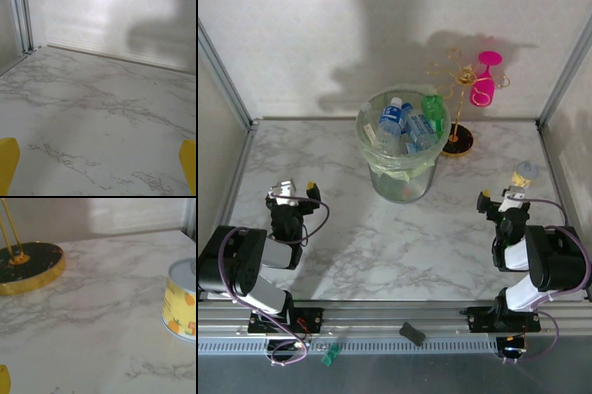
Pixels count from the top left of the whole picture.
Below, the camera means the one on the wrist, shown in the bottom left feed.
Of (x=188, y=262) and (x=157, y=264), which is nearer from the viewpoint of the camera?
(x=188, y=262)

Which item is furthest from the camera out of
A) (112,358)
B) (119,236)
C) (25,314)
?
(119,236)

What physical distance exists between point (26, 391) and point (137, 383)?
0.101 meters

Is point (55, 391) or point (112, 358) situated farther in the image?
point (112, 358)

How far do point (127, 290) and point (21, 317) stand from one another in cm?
15.0

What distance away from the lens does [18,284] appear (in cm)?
29.8

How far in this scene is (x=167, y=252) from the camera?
0.376 meters

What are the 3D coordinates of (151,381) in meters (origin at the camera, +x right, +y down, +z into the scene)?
(0.049, 0.077, 0.177)

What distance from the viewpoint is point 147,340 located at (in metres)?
0.214

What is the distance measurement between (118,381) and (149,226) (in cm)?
40.3

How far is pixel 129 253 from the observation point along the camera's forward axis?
38.4 centimetres

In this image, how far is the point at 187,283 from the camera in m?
0.190

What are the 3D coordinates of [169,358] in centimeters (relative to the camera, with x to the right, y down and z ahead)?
(7.1, 6.2, 19.4)

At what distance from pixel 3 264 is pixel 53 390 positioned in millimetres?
246

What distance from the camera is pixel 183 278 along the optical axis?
0.197m

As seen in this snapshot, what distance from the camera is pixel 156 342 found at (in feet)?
0.692

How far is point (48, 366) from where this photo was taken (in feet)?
0.656

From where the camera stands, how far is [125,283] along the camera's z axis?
12.01 inches

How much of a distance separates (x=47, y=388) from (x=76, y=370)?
0.097 feet

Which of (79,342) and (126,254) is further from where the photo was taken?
(126,254)

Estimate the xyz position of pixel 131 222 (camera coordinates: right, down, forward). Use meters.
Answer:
(0.080, -0.173, 0.471)

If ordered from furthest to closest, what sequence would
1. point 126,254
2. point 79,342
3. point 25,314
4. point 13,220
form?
1. point 13,220
2. point 126,254
3. point 25,314
4. point 79,342

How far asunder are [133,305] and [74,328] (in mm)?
83
